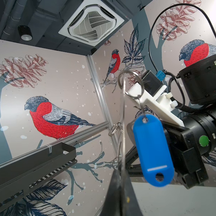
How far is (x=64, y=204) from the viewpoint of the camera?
626mm

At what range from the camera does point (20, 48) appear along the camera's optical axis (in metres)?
0.67

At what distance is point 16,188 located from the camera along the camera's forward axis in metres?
0.39

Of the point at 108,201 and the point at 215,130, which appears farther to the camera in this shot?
the point at 215,130

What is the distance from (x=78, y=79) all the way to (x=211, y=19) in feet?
2.59

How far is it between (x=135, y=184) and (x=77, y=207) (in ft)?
1.18

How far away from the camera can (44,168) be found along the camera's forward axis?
45.3 cm

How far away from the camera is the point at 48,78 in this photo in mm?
732

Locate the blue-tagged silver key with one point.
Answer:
[152,149]

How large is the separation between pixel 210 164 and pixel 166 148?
694 millimetres

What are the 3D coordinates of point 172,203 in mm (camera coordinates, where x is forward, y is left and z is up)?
(551, -304, -417)

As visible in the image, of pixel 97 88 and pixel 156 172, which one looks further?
pixel 97 88

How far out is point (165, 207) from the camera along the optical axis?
54.7cm

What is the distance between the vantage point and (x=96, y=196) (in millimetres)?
751

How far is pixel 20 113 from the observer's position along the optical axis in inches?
23.55

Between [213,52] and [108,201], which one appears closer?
[108,201]

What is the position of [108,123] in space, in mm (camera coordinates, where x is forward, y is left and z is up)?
(937, -6, -112)

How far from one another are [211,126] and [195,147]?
0.05 m
